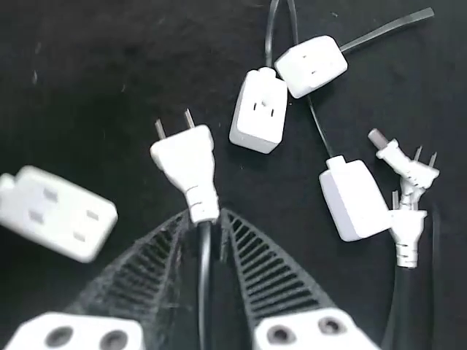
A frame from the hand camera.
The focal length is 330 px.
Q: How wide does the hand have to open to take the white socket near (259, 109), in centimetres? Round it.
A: 3 centimetres
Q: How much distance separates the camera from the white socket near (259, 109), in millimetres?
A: 199 millimetres
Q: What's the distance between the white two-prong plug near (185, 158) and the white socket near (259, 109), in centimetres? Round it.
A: 9 centimetres
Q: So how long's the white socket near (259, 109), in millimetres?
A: 54 millimetres
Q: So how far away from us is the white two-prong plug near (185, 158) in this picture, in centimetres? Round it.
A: 12 centimetres
